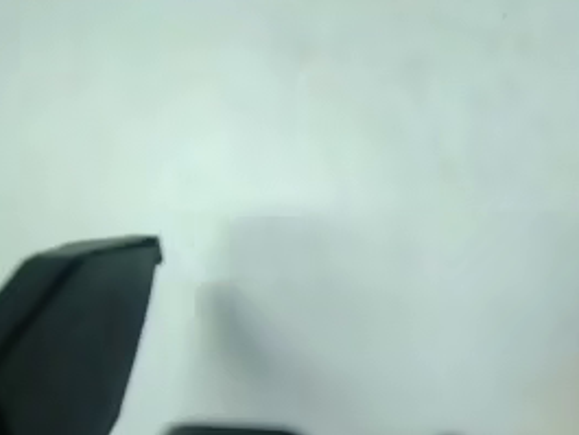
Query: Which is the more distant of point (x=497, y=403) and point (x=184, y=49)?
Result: point (x=184, y=49)
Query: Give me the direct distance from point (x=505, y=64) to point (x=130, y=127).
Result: 3.2 inches
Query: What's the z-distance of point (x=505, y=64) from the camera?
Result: 5.3 inches
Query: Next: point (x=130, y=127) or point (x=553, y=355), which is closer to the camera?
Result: point (x=553, y=355)
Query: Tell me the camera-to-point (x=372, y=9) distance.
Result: 5.7 inches
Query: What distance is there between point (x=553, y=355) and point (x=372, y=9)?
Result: 3.2 inches
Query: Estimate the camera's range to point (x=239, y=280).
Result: 5.4 inches
